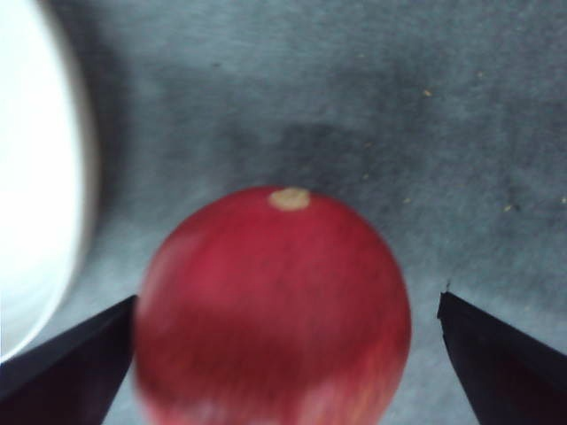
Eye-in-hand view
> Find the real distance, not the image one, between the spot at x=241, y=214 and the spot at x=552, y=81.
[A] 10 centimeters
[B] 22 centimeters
[A]
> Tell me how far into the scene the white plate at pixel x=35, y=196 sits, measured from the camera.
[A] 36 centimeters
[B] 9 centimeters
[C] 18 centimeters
[C]
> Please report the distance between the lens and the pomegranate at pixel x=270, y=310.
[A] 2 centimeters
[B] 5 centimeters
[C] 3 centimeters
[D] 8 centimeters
[D]
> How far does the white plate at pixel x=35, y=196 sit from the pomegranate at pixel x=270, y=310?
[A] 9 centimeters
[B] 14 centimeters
[B]
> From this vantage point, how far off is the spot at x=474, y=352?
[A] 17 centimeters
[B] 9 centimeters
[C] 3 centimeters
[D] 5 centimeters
[B]
